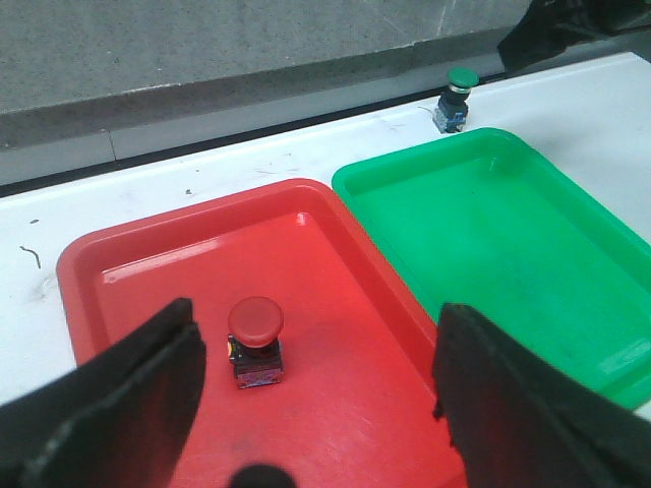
Camera-wise, the spot at x=575, y=467 or the spot at x=199, y=262, which is closer? Answer: The spot at x=575, y=467.
From the camera, how far is the spot at x=408, y=144 (m)? Answer: Somewhere near 0.636m.
Camera distance of the spot at x=344, y=114 (m)? Answer: The camera is 0.665m from the spot at x=344, y=114.
How far do you reckon the spot at x=60, y=203 is from the spot at x=494, y=326 (m)? Answer: Approximately 0.511m.
How far is the spot at x=199, y=262 from the spot at x=445, y=400 (m)? Answer: They're about 0.389m apart.
If I'm looking through this camera, how far away is the spot at x=60, y=203 (m)? Answer: 0.508m, roughly.
